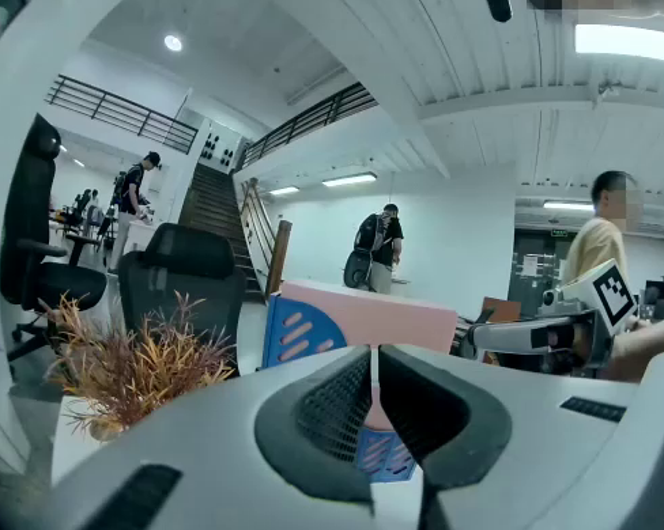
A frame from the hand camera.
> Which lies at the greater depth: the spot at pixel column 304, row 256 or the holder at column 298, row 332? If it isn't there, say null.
The spot at pixel column 304, row 256
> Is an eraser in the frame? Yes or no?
No
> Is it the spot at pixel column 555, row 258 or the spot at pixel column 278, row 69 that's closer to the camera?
The spot at pixel column 555, row 258
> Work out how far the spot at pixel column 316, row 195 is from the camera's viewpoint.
Approx. 460cm
